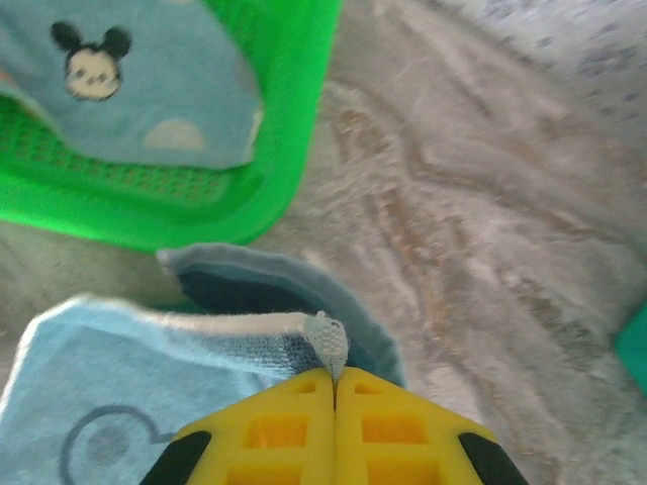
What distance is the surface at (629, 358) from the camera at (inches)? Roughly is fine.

Approx. 15 inches

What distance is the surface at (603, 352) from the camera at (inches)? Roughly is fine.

Approx. 15 inches

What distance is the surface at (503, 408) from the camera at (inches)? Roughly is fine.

Approx. 14 inches

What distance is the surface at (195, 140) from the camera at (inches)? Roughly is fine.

Approx. 12 inches

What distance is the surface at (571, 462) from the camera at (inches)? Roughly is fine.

Approx. 14 inches

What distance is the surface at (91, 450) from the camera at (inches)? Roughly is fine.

Approx. 11 inches

